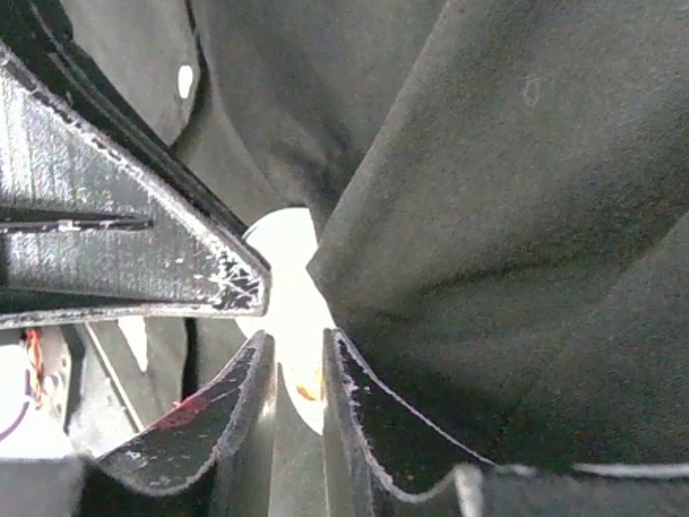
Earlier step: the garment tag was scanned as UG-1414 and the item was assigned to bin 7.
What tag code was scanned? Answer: The scanned tag code was UG-1414.
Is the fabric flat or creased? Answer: Creased, with folds
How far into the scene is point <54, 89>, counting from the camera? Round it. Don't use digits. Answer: Thirteen centimetres
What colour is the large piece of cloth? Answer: Dark grey, nearly black
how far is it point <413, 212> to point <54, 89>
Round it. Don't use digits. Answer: Eight centimetres
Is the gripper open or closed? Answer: Slightly open
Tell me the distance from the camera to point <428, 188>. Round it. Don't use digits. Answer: Thirteen centimetres
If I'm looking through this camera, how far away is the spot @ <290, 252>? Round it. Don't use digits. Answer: Sixteen centimetres
